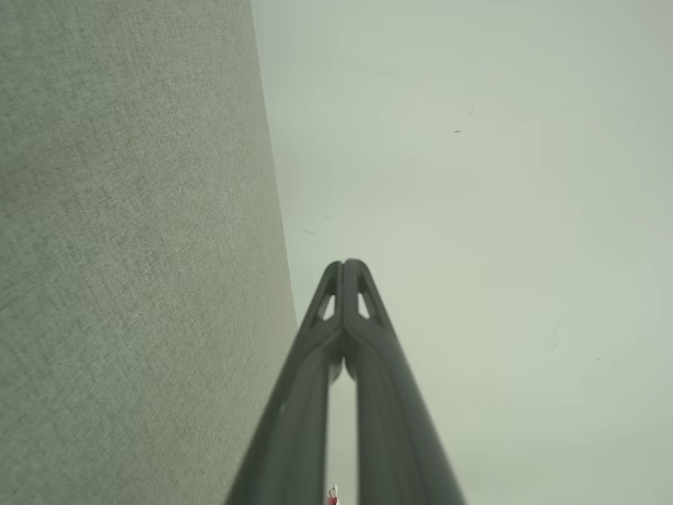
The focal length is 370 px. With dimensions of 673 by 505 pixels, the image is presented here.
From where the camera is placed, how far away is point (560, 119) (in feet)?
1.44

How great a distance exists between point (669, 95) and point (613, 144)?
8.4 cm

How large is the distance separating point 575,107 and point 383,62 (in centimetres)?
23.9

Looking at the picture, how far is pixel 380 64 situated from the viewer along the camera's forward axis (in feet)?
1.43

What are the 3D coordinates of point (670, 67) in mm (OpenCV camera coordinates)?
(400, -222, 416)

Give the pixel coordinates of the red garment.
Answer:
[331,501]

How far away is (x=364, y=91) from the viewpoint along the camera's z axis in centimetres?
44.8

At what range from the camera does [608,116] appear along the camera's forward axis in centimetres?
43.6

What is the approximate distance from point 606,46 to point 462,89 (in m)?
0.17

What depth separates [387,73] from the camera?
17.30 inches

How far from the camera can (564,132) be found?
44.7cm

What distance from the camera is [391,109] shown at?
45.4 cm

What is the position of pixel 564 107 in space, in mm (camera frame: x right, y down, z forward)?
(276, -175, 434)

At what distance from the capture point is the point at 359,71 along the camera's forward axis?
1.445 feet

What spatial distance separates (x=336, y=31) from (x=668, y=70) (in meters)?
0.40
